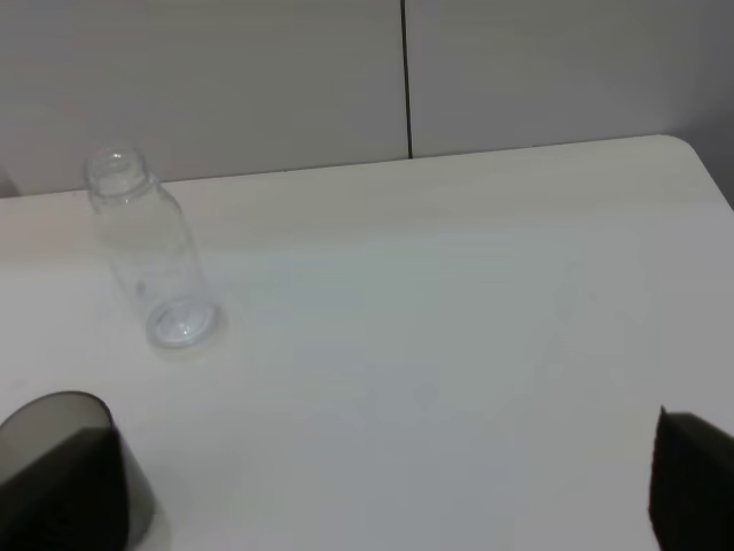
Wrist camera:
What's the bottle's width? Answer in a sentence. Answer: I'd put it at 0.061 m.
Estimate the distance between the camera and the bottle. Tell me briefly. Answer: 0.510 m, roughly.
